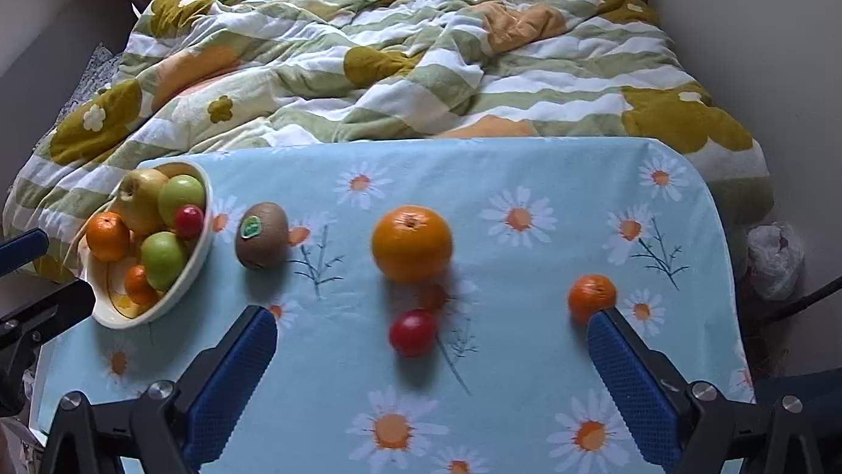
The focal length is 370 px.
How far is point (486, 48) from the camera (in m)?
0.726
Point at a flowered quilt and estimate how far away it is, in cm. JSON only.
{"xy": [368, 50], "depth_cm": 71.3}
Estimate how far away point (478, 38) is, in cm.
71.2
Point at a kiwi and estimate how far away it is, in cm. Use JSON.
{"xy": [264, 228], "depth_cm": 28.2}
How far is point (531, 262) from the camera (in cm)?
27.8
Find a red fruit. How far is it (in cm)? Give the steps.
Location: (412, 332)
Opposite edges: (394, 349), (434, 317)
Size in pixels = √((434 − 394)² + (349 − 317)²) = 51 px
Physical size ≈ 3.4 cm
Distance from the camera = focal length × physical size ÷ size in pixels = 370 × 3.4 ÷ 51 = 24.7 cm
